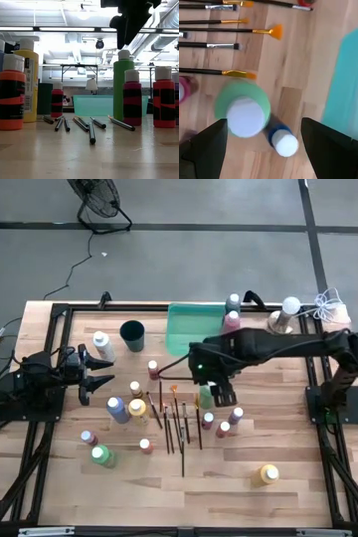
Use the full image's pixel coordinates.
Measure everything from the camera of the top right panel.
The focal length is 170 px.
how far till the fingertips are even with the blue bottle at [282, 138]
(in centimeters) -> Roughly 6.9 centimeters
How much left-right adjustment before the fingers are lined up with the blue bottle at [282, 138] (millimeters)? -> Right 24 millimeters
